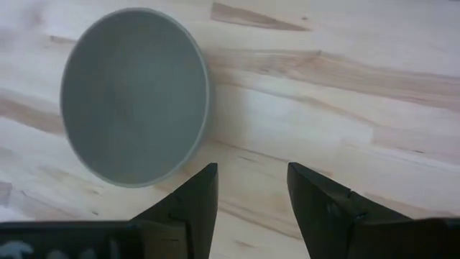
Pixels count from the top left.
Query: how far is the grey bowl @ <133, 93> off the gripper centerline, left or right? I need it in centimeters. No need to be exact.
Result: 11 centimeters left
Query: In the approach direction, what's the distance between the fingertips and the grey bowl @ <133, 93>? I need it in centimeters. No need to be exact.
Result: about 14 centimeters
